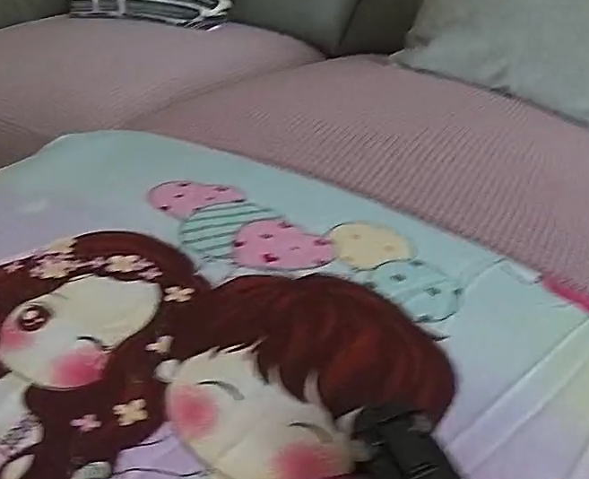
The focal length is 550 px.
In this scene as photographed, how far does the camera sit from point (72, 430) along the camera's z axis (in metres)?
0.223

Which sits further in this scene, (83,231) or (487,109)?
(487,109)

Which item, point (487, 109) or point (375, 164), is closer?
point (375, 164)

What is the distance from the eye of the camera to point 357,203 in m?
0.424

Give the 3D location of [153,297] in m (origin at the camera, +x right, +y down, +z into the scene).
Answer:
(-0.077, 0.029, 0.294)

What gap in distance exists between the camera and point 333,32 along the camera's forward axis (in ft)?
3.317

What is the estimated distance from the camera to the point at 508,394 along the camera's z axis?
262mm

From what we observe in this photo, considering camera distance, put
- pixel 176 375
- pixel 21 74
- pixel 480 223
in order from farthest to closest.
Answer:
pixel 21 74, pixel 480 223, pixel 176 375

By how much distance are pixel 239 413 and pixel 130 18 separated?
37.50 inches

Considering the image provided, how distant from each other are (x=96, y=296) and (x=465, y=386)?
0.204 meters

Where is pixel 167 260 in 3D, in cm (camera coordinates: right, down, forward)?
(-7.5, 1.0, 32.2)

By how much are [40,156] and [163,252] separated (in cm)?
21.1

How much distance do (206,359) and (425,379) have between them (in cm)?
11.0

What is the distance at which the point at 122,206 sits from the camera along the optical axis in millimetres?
370

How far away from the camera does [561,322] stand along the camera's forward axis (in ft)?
1.056

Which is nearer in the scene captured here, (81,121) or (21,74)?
(81,121)

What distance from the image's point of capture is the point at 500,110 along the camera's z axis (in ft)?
2.202

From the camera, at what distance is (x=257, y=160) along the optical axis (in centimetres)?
48.7

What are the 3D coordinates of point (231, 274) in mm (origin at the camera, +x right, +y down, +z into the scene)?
(-36, 20, 317)

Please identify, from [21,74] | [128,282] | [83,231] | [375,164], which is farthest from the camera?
[21,74]

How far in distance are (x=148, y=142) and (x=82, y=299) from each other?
232 mm

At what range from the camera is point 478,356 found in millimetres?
282

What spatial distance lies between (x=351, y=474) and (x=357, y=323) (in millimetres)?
97
